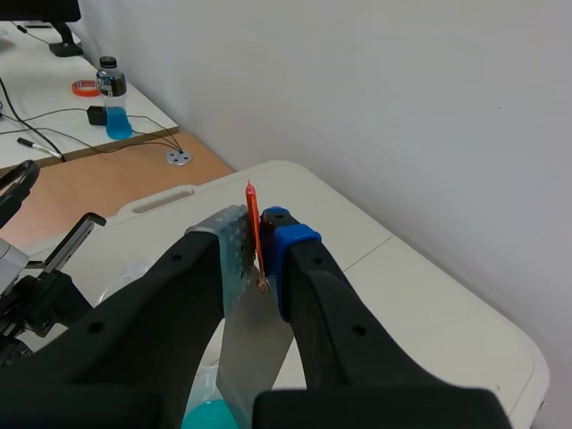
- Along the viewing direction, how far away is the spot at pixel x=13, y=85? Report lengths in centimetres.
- About 112.7 centimetres.
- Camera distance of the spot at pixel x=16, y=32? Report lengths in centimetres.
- It's roughly 142.0 centimetres from the lens.
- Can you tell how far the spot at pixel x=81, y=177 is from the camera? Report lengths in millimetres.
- Maybe 884 millimetres.
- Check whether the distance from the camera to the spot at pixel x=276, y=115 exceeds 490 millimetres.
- yes
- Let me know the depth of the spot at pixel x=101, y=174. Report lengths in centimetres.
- Its depth is about 90.7 centimetres.
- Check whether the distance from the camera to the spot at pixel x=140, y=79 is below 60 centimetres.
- no
